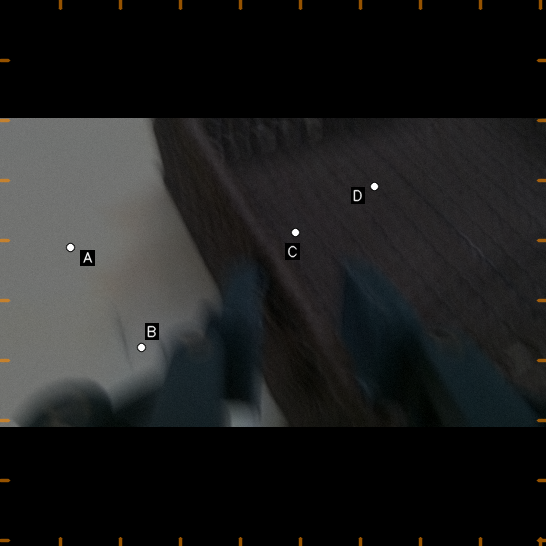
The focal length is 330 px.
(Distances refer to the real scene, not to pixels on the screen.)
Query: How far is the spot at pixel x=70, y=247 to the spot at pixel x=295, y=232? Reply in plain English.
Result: 0.163m or so.
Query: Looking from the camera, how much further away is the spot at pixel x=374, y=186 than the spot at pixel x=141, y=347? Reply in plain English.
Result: It's 0.070m farther away.
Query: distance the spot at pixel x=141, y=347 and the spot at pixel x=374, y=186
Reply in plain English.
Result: That's roughly 0.212m.
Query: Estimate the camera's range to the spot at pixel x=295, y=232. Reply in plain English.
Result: About 0.239m.
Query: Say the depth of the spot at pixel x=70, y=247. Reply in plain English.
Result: 0.235m or so.
